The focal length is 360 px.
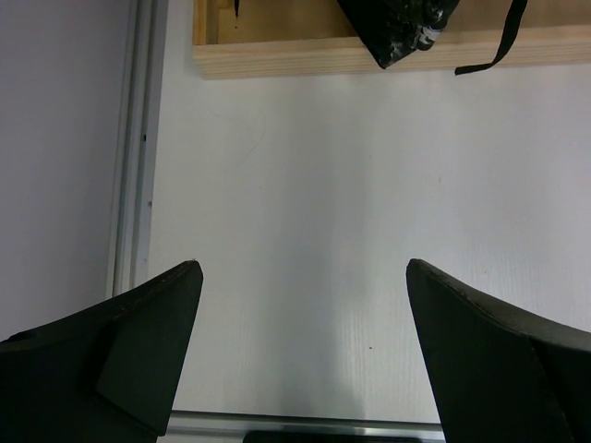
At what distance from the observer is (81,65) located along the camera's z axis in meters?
0.408

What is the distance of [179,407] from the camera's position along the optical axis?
1.355ft

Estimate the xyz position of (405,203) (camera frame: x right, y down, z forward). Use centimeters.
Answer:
(12.4, -2.2, 42.4)

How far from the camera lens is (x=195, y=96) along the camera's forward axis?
0.462 m

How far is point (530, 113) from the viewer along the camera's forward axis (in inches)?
16.81

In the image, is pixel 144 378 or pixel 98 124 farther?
pixel 98 124

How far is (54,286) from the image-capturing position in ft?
1.258

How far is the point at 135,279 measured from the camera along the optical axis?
44.3 cm

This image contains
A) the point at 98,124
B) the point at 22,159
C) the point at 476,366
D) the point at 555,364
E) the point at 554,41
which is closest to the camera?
the point at 555,364

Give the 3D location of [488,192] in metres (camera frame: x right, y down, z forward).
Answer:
(0.219, -0.035, 0.419)

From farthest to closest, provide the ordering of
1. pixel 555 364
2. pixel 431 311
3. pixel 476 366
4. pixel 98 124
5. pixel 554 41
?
pixel 98 124
pixel 554 41
pixel 431 311
pixel 476 366
pixel 555 364

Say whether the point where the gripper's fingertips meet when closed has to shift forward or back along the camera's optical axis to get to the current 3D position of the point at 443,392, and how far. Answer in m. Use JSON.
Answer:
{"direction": "back", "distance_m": 0.039}

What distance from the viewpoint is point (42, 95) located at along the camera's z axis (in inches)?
13.96

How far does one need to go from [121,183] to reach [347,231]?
29.6cm

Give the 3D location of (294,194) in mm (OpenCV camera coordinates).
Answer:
(-7, -34, 436)

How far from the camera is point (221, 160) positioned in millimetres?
449

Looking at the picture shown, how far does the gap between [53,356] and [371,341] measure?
0.382m

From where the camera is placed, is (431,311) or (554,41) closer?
(431,311)

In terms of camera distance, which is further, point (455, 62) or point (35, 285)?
point (455, 62)

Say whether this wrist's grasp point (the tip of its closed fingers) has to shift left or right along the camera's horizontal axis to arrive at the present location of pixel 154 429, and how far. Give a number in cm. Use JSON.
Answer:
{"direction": "left", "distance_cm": 4.4}

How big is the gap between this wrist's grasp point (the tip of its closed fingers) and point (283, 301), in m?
0.282

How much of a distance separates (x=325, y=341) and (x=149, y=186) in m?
0.289

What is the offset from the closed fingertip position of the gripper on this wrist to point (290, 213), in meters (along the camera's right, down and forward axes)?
(-0.013, -0.029, 0.284)

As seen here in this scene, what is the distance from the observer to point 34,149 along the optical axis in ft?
1.142

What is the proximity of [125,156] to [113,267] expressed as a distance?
0.143 m

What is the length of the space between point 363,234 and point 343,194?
0.175ft

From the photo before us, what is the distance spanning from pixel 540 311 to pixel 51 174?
1.798ft
